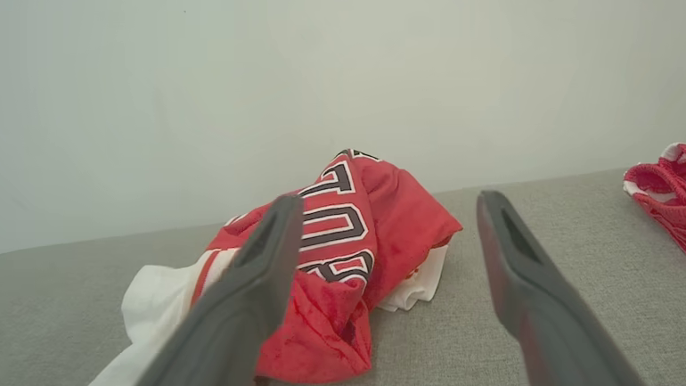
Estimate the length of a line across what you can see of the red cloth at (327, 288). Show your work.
True size ≈ 15.7 cm
Endpoints: (269, 377), (405, 171)
Apparent size = √((405 − 269)² + (377 − 171)²) = 247 px
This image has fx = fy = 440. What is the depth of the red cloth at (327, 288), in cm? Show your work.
Depth = focal length × true size / apparent size = 440 × 15.7 / 247 = 28.0 cm
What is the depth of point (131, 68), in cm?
61.8
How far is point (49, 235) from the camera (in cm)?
73.3
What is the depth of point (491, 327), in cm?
27.6
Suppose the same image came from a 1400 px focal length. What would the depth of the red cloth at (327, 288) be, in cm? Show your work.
Depth = focal length × true size / apparent size = 1400 × 15.7 / 247 = 89.0 cm
